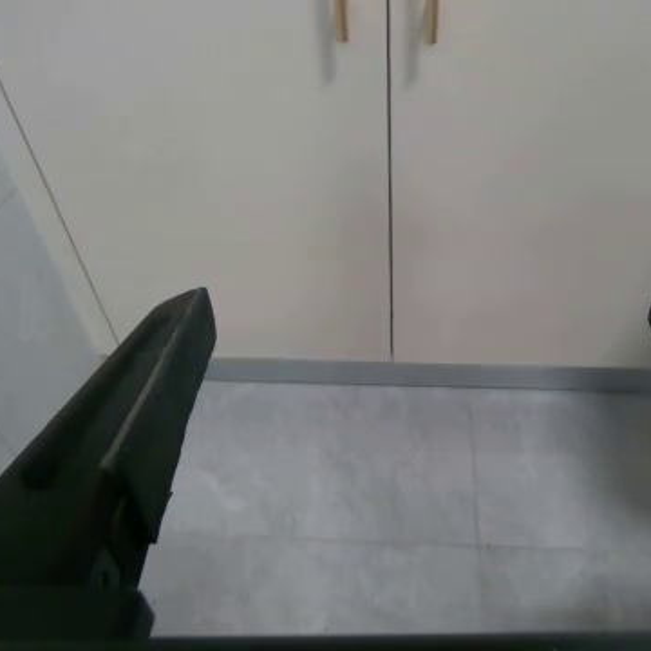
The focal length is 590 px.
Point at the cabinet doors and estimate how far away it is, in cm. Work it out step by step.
Location: (377, 163)
Edge pixels: (46, 179), (387, 179)
Size in the image = 387 - 46 = 341 px
Physical size ~ 41.1 cm
Depth = focal length * physical size / size in the image = 590 * 41.1 / 341 = 71.1 cm
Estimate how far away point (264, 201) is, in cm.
72.5
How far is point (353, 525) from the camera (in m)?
0.846
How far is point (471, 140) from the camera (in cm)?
66.0
